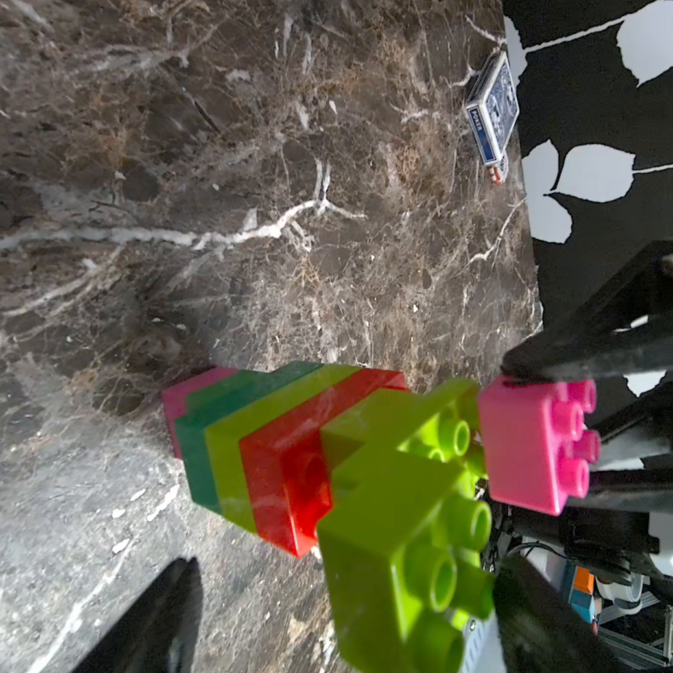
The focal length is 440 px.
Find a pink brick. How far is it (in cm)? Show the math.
Location: (539, 445)
Opposite edges: (539, 384), (539, 511)
Apparent size = 511 - 384 = 127 px
True size ≈ 3.4 cm
Depth = focal length · true size / apparent size = 440 · 3.4 / 127 = 11.8 cm
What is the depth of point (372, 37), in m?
0.312
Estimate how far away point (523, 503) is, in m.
0.125
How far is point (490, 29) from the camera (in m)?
0.478
